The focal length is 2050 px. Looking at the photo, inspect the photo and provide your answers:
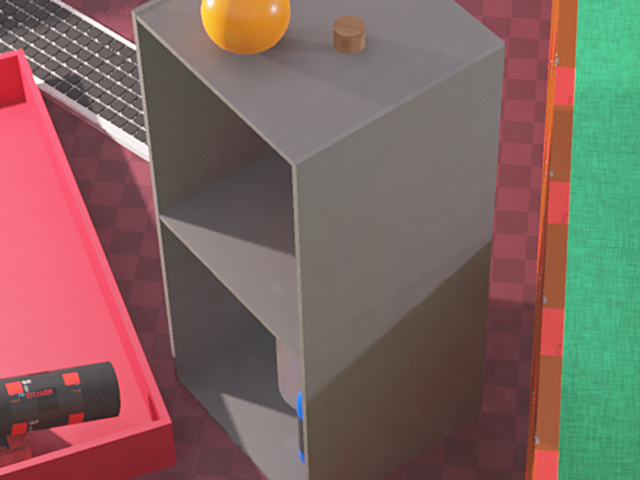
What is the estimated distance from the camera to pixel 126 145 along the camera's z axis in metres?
2.477

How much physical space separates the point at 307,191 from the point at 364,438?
1.360 ft

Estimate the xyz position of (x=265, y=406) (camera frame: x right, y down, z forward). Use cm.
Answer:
(-5.9, 18.0, 221.5)

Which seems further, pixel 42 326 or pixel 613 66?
pixel 613 66

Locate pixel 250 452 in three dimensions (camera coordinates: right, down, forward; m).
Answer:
(-0.074, 0.225, 2.175)

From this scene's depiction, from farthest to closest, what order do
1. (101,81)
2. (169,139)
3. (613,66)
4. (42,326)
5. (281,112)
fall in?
(613,66) → (101,81) → (42,326) → (169,139) → (281,112)

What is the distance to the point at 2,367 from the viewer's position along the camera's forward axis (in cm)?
226.0

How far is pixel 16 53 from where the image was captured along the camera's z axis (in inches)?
97.89

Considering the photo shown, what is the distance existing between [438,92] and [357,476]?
50.6cm

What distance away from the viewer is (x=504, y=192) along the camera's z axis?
2.423 m

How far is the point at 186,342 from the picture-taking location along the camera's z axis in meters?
2.209

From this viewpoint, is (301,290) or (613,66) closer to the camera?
(301,290)

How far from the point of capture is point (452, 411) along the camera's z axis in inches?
85.25

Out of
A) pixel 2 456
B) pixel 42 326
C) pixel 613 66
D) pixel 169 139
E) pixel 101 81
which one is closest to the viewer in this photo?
pixel 169 139

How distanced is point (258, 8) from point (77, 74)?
0.831m

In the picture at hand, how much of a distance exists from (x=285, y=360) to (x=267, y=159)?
222 mm

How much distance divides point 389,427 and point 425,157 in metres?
0.377

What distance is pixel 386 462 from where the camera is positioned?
7.023ft

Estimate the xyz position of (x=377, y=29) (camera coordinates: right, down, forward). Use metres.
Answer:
(0.051, -0.186, 1.820)

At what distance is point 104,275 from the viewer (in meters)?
2.255

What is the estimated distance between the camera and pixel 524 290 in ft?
7.621

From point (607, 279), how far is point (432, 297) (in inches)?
56.84

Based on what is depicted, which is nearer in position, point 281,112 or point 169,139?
point 281,112
